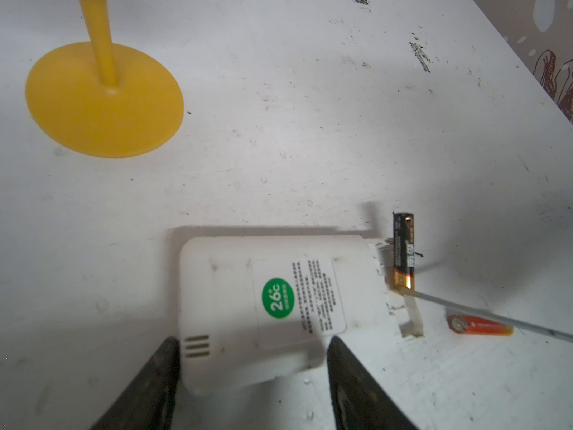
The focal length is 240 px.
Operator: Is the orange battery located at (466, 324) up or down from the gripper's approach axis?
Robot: down
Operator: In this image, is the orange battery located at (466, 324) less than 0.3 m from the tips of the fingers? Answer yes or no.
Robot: yes
